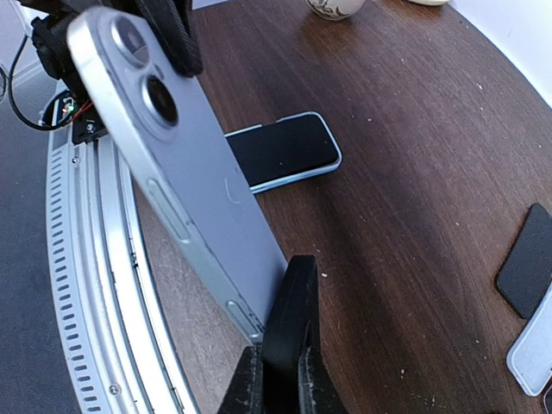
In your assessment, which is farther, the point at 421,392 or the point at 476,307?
the point at 476,307

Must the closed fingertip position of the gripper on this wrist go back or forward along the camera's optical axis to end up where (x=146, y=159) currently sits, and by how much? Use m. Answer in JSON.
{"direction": "back", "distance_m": 0.034}

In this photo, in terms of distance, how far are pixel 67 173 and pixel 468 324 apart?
1.623 ft

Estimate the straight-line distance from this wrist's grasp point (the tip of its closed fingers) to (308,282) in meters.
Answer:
0.032

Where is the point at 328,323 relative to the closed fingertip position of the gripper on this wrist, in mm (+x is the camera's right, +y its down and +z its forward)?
(41, 51, 153)

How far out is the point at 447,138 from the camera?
327 millimetres

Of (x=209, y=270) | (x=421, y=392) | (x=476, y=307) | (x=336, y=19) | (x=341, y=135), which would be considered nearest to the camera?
(x=209, y=270)

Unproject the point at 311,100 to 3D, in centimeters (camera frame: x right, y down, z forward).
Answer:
(3.9, -12.9, 34.6)

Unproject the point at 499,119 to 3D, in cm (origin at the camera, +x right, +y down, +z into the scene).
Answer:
(33.6, -13.0, 34.7)

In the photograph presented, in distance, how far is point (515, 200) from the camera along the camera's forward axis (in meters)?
0.293

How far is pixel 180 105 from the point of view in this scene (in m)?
0.082

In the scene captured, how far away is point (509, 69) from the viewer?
1.328 feet

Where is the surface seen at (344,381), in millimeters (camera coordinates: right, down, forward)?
(57, 157, 223)

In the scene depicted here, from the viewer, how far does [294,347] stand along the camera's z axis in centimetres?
8.0

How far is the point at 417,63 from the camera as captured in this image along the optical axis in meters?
0.386

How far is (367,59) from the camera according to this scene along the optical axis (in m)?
0.382

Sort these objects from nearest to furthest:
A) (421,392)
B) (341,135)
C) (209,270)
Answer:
1. (209,270)
2. (421,392)
3. (341,135)

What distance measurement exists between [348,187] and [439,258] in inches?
4.81

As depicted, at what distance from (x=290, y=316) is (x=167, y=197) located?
0.178ft

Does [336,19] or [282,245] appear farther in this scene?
[336,19]

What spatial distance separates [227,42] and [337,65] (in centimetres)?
17.2

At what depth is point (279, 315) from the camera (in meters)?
0.090

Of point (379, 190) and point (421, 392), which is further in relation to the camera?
point (379, 190)

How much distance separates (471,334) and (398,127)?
0.827ft

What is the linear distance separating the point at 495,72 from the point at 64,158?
0.706m

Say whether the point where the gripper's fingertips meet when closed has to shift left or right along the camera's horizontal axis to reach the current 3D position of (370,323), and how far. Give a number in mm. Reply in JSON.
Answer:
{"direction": "right", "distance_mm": 81}

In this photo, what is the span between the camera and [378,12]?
1.462 feet
